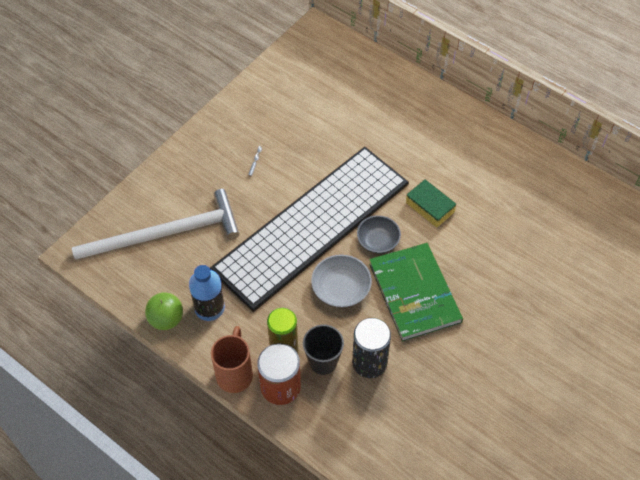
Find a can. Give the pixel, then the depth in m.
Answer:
(371, 347), 1.707 m

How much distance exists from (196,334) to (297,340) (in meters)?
0.209

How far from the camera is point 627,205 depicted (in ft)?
6.600

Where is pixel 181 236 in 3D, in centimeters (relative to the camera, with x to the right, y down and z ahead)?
(-28.0, -0.7, 197.5)

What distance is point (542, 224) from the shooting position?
1988 mm

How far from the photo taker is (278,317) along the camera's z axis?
67.94 inches

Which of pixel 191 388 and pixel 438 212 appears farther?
pixel 191 388

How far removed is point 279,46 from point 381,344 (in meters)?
0.852

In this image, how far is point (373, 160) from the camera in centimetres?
205.4

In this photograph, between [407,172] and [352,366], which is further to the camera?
[407,172]

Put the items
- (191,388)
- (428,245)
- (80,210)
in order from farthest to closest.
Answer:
(80,210)
(191,388)
(428,245)

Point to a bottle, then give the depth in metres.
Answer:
[206,293], 1.791 metres

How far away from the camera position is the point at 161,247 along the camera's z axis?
77.23 inches

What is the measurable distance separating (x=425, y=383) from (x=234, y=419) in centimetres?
90.7

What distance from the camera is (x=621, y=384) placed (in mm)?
1800

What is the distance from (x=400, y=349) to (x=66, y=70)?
1872 millimetres

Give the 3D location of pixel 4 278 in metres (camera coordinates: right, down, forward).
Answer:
(-0.906, 0.111, 2.811)

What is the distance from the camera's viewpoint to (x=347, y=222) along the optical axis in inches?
77.62

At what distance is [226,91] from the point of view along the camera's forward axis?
2179 mm
